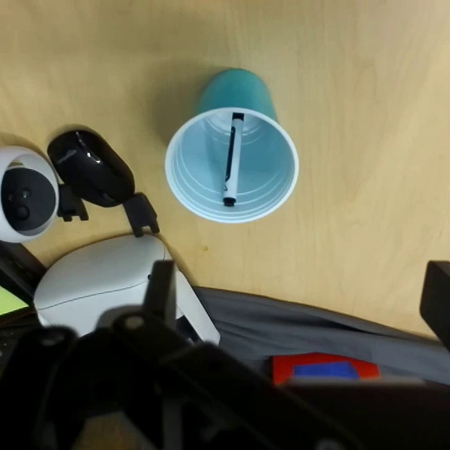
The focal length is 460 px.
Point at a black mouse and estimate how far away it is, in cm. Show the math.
Location: (92, 169)
Opposite edges: (60, 134), (121, 203)
Span in pixels = √((121 − 60)² + (203 − 134)²) = 92 px
Actual span ≈ 9.0 cm
Depth = focal length × actual span ÷ span in pixels = 460 × 9.0 ÷ 92 = 45.0 cm
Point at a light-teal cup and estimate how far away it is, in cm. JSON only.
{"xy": [237, 92], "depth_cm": 35.1}
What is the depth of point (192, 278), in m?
0.568
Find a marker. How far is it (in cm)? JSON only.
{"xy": [234, 150], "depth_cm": 37.9}
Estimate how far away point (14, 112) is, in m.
0.441
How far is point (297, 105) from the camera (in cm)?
42.1
